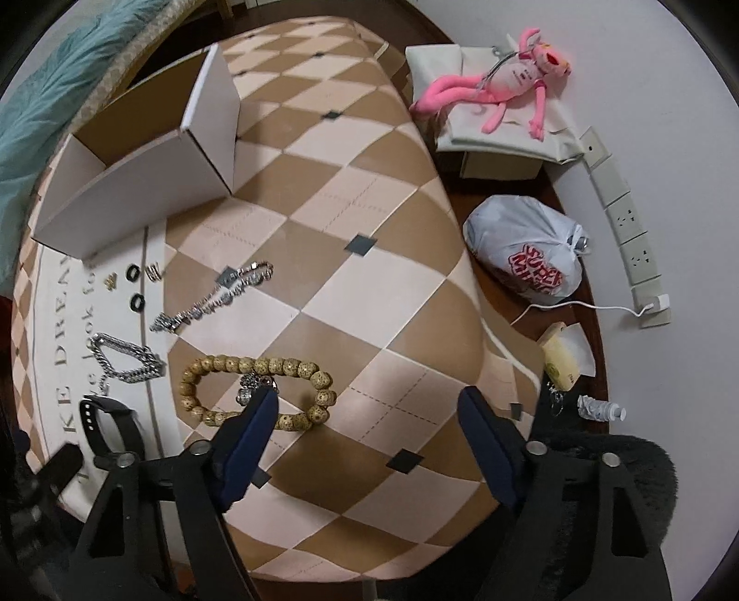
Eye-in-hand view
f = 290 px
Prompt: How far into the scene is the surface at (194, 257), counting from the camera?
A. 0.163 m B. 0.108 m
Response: A

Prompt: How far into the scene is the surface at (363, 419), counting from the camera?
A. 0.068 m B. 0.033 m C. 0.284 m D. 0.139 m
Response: D

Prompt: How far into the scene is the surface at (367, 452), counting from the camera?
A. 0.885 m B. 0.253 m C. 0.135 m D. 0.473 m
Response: C

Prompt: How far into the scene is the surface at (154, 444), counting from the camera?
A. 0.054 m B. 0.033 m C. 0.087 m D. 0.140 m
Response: D

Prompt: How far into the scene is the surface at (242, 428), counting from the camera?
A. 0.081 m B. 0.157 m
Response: A

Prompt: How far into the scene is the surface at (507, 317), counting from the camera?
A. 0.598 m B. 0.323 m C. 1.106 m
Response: A

